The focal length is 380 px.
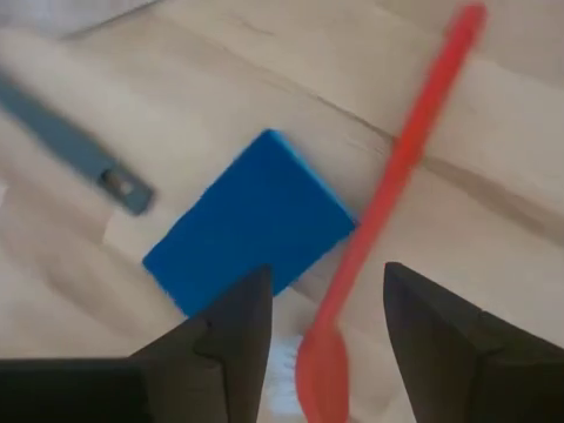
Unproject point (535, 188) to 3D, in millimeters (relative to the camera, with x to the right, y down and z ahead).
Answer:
(110, -10, 161)

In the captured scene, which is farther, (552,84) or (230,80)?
(230,80)

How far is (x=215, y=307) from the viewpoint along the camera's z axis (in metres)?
0.076

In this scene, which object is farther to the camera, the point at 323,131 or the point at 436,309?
the point at 323,131

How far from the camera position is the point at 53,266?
0.844ft

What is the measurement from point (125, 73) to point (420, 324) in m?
0.207

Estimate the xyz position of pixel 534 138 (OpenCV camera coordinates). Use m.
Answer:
(0.108, -0.031, 0.158)

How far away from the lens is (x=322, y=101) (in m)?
0.184

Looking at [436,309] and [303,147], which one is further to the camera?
[303,147]

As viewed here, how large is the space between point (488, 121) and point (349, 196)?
0.070 m

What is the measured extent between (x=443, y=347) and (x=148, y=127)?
19.5cm

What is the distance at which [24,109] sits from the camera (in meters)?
0.239

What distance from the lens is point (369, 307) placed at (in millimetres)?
192

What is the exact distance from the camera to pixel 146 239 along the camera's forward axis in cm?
23.0

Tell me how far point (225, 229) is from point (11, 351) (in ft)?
0.696

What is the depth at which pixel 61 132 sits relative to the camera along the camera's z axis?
23.1cm

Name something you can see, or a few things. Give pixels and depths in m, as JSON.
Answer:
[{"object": "red brush", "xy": [400, 176], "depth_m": 0.171}, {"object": "dark-blue sponge", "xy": [248, 223], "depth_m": 0.194}]

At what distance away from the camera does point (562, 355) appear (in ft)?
0.188
